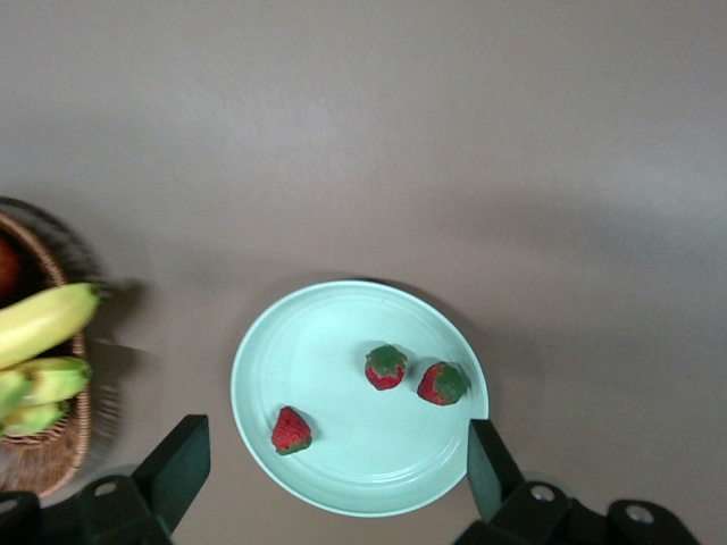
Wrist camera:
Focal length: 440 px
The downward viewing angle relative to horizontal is 75 degrees.
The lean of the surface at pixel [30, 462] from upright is 59 degrees.
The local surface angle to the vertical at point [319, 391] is 89 degrees.
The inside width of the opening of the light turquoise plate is 7.4 in.
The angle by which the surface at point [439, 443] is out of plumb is 68 degrees.
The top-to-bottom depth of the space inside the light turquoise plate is 0.9 in.
